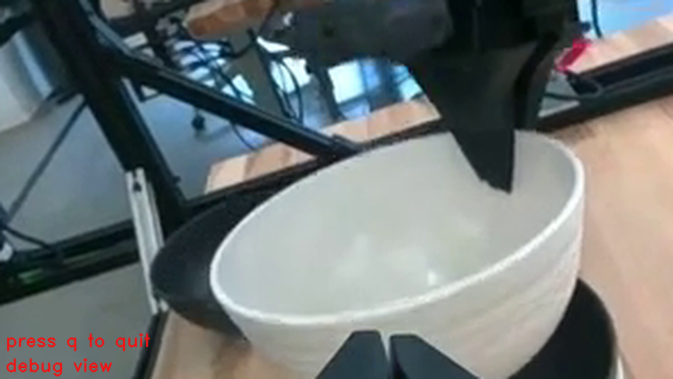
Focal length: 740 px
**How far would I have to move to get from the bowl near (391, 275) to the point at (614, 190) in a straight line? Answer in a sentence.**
In the real scene, the bowl near (391, 275) and the point at (614, 190) are separated by 0.359 meters, point to point.

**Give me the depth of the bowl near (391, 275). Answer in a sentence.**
The camera is separated from the bowl near (391, 275) by 0.364 meters.

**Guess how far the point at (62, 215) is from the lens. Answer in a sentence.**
The distance from the camera to the point at (62, 215) is 3.224 meters.

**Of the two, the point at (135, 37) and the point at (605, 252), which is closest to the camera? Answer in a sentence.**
Looking at the point at (135, 37) and the point at (605, 252), the camera sits closer to the point at (605, 252).

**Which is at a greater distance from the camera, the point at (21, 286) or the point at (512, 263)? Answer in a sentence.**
Of the point at (21, 286) and the point at (512, 263), the one with the larger depth is the point at (21, 286).

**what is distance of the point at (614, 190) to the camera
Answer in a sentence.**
From the viewpoint of this photo, the point at (614, 190) is 0.648 meters away.

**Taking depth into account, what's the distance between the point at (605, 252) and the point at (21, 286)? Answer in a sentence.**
Measured in 3D, the distance from the point at (605, 252) to the point at (21, 286) is 0.662 meters.

